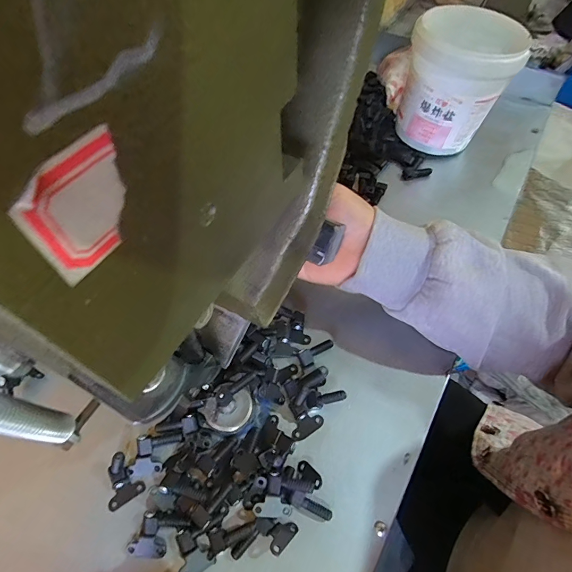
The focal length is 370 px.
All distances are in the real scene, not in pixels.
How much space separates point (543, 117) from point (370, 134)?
258mm

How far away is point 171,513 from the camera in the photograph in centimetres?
27.5

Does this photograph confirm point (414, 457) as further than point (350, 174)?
No

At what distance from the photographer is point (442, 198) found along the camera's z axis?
0.462m

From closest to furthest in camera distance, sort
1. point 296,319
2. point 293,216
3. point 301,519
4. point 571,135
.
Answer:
point 293,216
point 301,519
point 296,319
point 571,135

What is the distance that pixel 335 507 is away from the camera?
0.927 ft

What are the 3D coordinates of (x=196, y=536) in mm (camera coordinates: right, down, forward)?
(-66, 185, 264)

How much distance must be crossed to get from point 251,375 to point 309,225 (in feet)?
0.551

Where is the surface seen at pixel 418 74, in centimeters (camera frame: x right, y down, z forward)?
(15.3, -24.4, 43.1)

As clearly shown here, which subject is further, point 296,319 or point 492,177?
point 492,177

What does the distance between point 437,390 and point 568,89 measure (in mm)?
2011

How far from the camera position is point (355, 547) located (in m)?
0.268

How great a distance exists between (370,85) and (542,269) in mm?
384

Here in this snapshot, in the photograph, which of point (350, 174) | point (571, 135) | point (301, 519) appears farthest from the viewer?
point (571, 135)

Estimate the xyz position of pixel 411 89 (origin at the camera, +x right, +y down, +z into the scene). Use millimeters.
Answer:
(153, -239, 454)

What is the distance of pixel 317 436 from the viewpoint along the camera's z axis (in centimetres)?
31.0

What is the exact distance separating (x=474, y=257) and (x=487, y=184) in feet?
0.712

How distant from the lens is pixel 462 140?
1.539 feet

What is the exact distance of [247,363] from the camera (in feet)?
1.088

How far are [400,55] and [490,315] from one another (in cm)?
44.1

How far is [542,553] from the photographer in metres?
0.236

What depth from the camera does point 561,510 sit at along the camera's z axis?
0.239 m

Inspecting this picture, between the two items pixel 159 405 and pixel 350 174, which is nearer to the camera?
pixel 159 405
